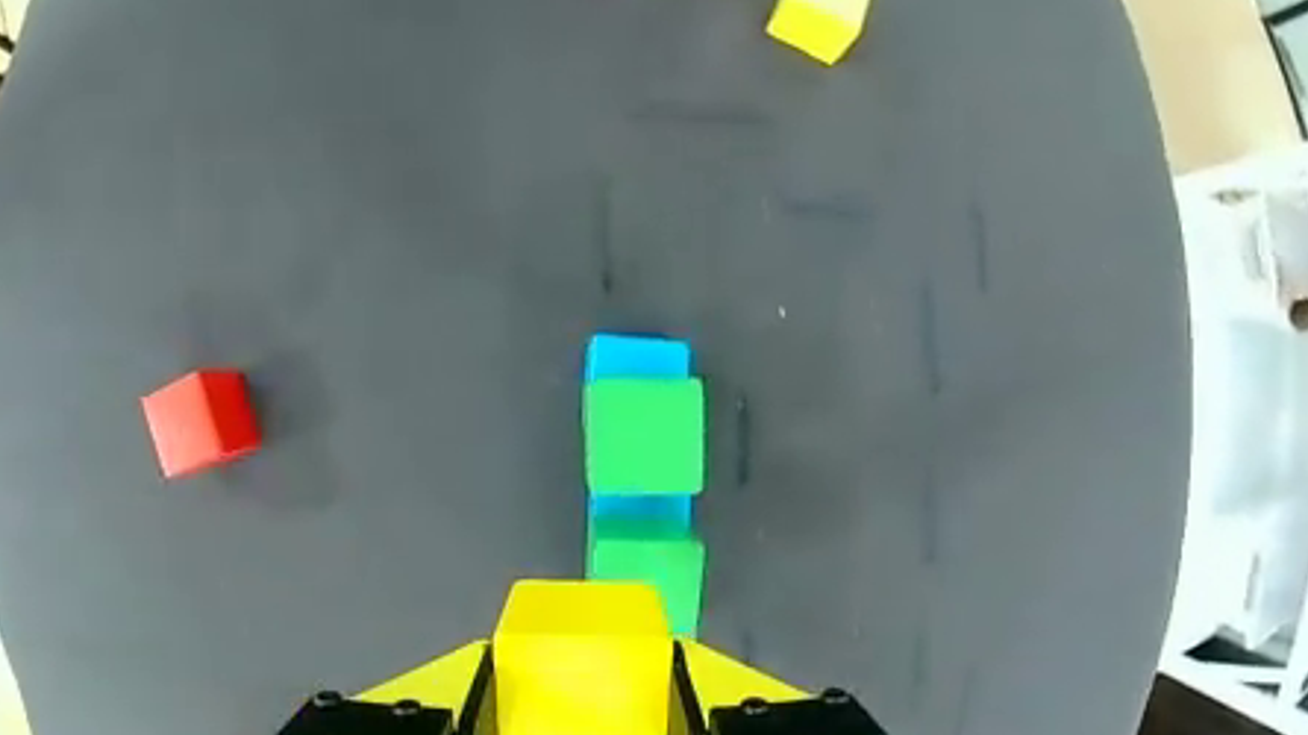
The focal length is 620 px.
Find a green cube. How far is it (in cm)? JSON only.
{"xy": [639, 421], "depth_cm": 15.6}
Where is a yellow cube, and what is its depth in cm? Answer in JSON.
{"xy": [824, 1], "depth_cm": 18.3}
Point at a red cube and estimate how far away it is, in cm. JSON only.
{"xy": [204, 421], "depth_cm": 17.5}
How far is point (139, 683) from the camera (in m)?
0.208
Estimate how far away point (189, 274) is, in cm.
19.9
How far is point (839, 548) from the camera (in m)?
0.224
